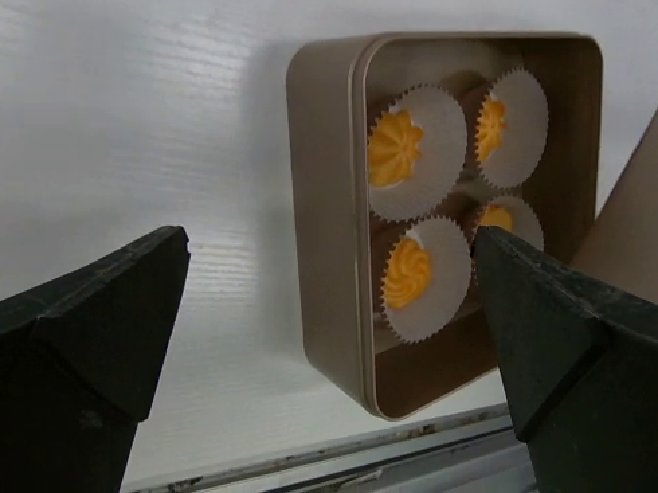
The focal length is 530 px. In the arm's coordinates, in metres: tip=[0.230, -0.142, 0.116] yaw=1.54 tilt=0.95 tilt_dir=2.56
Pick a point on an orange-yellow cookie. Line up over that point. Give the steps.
Orange-yellow cookie: at (395, 137)
Where the gripper would land: (197, 191)
Offset right in the image ≈ 0.105 m
Offset up in the image ≈ 0.021 m
Image right, in the arm's axes = (cos(yaw), sin(yaw)) = (cos(1.54), sin(1.54)) = (0.031, 1.000)
Image up, in the arm's axes = (-sin(yaw), cos(yaw)) = (-1.000, 0.031)
Move = offset right × image right + offset up × image up = 0.105 × (0.031, 1.000) + 0.021 × (-1.000, 0.031) = (-0.018, 0.106) m
New position = tip + move = (0.230, -0.142) + (-0.018, 0.106) = (0.212, -0.036) m
Distance to move = √((-0.018)² + 0.106²) = 0.108 m
Lined up to begin with (within 0.02 m)? 0.108 ≥ 0.02, so no
